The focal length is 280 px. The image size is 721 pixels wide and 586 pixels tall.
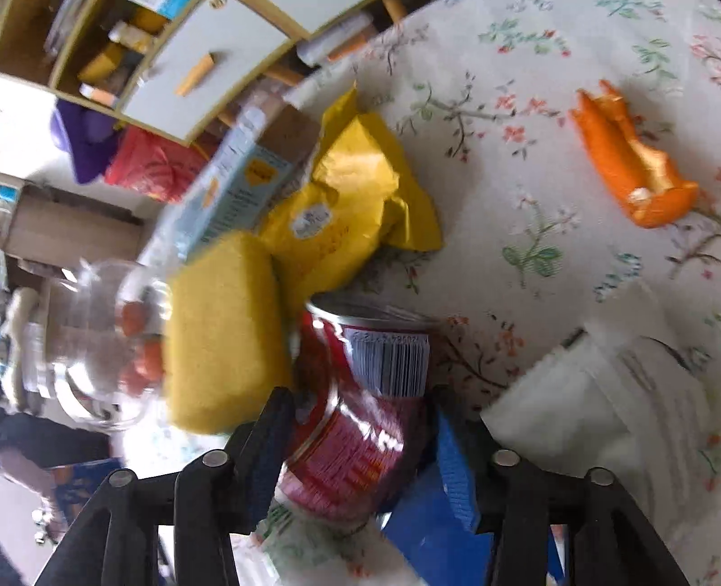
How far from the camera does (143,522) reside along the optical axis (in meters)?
0.05

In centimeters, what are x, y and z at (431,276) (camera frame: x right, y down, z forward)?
(3.1, -1.0, 13.0)

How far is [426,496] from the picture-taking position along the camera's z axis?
9.4cm

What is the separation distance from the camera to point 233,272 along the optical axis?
0.13 meters

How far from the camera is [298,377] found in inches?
4.68

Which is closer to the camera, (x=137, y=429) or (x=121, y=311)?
(x=121, y=311)

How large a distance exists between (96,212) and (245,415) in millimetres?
1894

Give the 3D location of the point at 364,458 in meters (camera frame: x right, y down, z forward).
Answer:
(0.002, 0.054, 0.098)

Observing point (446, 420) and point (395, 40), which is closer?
point (446, 420)

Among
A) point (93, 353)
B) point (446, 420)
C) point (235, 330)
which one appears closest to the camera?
point (446, 420)

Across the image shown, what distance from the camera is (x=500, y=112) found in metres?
0.12

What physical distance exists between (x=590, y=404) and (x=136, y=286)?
305 mm

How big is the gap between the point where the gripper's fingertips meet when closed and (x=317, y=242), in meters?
0.07

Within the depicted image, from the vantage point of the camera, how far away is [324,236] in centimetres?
13.7

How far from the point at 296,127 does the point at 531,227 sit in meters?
0.13

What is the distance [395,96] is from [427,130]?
1.48 inches

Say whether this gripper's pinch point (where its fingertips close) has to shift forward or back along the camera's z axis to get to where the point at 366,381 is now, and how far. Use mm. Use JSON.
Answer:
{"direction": "back", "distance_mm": 32}

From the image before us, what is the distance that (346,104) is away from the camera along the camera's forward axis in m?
0.14

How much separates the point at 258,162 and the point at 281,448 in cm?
14.6

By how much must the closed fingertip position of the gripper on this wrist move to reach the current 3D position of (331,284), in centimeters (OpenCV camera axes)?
(-1.3, -4.4, 0.5)

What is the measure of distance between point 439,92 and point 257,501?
194mm

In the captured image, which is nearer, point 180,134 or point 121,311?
point 121,311

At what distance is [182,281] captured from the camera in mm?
140

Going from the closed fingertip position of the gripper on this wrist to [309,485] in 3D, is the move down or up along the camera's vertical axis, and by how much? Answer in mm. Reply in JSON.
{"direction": "down", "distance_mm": 33}

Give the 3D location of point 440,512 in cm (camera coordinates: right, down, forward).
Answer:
(2.9, 7.4, 8.9)

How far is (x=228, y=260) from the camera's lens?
130 mm

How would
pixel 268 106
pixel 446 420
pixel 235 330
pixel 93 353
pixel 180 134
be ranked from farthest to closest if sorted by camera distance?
pixel 180 134 → pixel 93 353 → pixel 268 106 → pixel 235 330 → pixel 446 420
